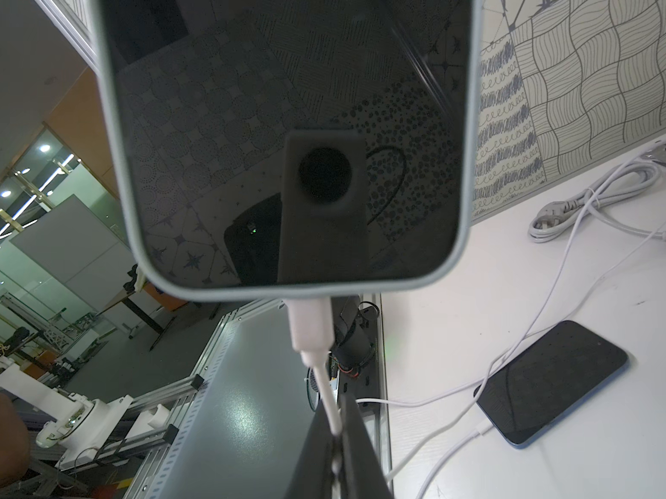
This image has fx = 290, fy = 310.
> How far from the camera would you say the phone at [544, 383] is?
314 millimetres
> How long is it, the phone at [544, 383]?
147 millimetres
